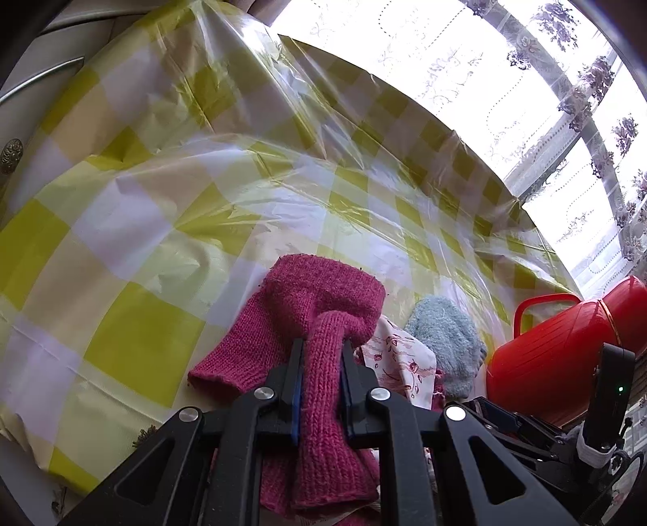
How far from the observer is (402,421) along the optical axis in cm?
6.3

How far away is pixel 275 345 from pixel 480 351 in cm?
20.7

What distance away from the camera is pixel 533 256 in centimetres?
43.6

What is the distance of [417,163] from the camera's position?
1.413 ft

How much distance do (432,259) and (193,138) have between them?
1.050 ft

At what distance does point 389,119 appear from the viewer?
393mm

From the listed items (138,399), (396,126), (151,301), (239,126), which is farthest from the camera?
(396,126)

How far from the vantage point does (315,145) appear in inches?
12.50

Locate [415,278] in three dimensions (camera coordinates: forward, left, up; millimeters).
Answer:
(264, -108, 1)

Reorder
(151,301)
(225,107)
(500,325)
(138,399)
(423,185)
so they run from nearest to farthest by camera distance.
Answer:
(138,399), (151,301), (225,107), (500,325), (423,185)

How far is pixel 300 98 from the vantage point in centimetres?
29.9

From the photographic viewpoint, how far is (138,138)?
13.9cm

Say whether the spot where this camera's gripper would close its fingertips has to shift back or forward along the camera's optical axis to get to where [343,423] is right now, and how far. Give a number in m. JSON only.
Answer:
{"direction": "back", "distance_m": 0.057}

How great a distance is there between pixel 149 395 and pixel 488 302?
1.466 ft

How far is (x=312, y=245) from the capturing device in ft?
0.70

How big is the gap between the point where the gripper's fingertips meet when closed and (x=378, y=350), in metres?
0.06

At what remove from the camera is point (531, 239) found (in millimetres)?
472

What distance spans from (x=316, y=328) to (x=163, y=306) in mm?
88

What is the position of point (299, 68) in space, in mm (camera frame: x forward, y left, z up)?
(315, 33, 366)

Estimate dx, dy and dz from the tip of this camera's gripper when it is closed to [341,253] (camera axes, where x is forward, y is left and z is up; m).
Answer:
(0.095, -0.020, 0.058)

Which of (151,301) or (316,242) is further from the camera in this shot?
(316,242)

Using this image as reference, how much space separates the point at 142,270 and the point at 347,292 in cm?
12.5

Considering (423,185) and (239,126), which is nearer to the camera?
(239,126)

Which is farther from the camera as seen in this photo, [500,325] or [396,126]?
[396,126]

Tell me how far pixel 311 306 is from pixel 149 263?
0.10 m

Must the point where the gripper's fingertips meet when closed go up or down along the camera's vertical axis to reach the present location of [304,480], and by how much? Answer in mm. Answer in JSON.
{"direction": "down", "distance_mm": 27}

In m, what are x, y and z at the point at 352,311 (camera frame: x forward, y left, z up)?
(0.134, -0.018, -0.017)
